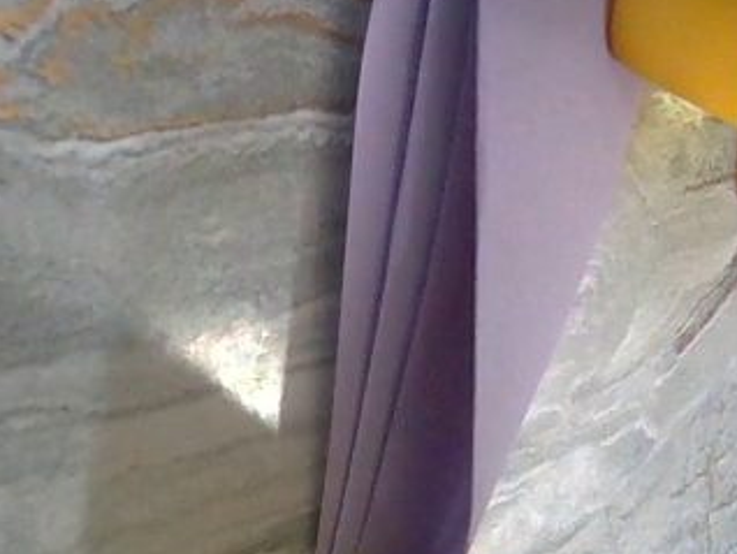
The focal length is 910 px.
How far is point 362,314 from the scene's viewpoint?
81mm

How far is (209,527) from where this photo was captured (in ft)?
0.250

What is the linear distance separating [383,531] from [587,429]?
3.5 cm

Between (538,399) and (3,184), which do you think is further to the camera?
(538,399)

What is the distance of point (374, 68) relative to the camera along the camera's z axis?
76mm

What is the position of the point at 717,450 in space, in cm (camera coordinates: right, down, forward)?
(5.4, 2.7, 14.0)

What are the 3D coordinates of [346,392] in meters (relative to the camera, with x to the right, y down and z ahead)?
(-0.002, 0.010, 0.082)

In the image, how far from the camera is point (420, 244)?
3.30 inches

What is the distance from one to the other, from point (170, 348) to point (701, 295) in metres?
0.082

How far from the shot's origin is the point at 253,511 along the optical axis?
79 mm

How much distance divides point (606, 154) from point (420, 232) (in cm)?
2.9

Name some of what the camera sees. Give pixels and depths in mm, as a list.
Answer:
- lilac paper [575, 3]: 89 mm

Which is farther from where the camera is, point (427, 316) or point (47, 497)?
point (427, 316)

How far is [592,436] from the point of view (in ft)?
0.373

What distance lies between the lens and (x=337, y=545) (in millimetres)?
86

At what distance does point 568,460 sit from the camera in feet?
0.364

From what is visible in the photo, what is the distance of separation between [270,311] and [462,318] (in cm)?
2.3
